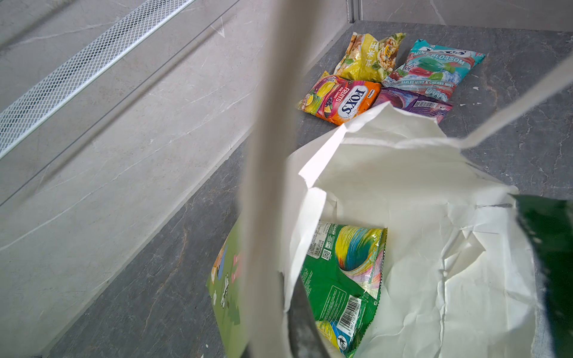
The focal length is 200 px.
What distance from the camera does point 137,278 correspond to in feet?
1.41

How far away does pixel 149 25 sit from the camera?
26.2cm

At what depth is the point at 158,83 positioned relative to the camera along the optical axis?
38.0 centimetres

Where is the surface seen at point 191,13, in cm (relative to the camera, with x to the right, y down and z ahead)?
(-17.5, -27.2, 36.9)

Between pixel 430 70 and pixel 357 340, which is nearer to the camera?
pixel 357 340

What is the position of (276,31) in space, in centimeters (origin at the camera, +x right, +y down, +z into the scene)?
(-2.5, -32.8, 50.1)

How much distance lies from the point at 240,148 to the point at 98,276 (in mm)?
410

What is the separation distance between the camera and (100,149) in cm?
36.1

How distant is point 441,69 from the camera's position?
0.40m

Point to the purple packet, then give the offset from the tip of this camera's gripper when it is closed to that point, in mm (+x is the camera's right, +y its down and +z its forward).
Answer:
[415, 103], offset (250, -171, 291)

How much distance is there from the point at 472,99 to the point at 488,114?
4.1 cm

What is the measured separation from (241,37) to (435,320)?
1.842ft

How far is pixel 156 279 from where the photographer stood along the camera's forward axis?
1.354 feet

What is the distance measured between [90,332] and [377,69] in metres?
0.80

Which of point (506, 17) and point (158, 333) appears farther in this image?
point (506, 17)

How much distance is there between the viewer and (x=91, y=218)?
15.46 inches

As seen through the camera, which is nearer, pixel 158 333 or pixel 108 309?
pixel 158 333

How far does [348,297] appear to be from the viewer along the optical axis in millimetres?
239
